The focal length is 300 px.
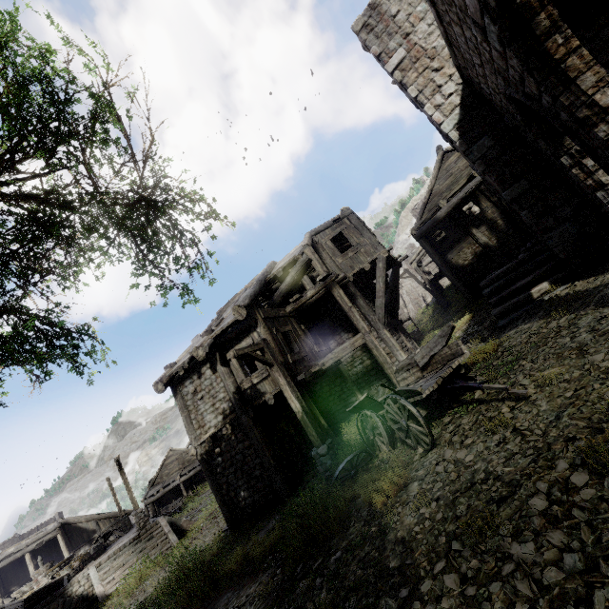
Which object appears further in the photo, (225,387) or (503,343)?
(225,387)

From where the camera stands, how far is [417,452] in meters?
5.88

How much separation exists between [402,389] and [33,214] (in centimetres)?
604

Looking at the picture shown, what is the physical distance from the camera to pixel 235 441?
1114 centimetres

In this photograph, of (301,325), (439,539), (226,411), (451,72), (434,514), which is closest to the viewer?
(439,539)

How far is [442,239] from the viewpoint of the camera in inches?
1199

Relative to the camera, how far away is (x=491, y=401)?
563 centimetres

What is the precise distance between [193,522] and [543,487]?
22.6 m

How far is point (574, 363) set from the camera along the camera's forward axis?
481 cm

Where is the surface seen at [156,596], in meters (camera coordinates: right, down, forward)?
(-4.37, 8.61, 8.99)

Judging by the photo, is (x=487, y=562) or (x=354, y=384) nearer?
(x=487, y=562)

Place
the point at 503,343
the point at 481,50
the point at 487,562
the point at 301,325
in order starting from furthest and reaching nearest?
the point at 301,325
the point at 503,343
the point at 481,50
the point at 487,562

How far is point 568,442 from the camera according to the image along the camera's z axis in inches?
137

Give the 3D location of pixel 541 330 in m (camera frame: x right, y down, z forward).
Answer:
(5.36, 0.59, 6.87)

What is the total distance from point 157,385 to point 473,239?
1934 centimetres

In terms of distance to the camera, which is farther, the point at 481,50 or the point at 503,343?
the point at 503,343

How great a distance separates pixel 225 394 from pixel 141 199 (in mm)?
9334

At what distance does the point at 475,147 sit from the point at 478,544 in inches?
389

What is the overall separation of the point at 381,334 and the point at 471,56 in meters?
9.83

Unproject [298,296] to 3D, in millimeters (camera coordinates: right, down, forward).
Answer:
(-257, -336, 12656)

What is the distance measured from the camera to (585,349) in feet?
16.0

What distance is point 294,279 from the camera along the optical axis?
13.1 meters

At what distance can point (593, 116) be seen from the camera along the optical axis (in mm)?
4219
